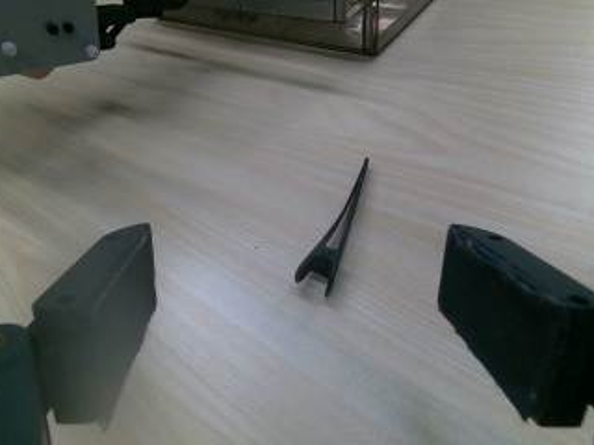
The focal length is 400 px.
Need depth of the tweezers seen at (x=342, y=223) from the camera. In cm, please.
Around 18.8 centimetres.
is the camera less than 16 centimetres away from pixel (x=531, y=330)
Yes
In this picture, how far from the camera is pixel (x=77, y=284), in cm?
Roughly 6.6 centimetres.
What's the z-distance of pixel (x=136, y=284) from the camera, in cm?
The depth is 8.1 centimetres.
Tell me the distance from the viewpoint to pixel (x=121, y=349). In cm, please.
Roughly 7.4 centimetres from the viewpoint.
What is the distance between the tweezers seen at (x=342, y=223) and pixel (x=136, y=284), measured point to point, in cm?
Estimated: 12.0 centimetres.
